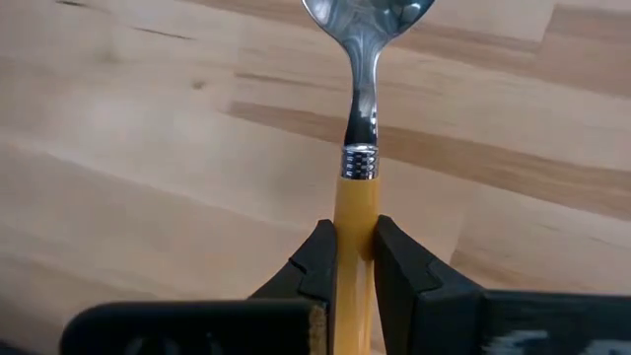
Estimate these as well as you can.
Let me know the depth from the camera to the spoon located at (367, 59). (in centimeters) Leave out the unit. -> 9.8
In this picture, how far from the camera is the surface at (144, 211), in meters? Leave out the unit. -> 0.162
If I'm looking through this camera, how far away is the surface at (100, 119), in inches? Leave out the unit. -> 6.2
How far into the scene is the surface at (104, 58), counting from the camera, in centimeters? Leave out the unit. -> 15.2
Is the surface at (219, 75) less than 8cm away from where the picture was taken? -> No.
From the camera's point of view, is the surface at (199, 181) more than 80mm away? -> Yes.
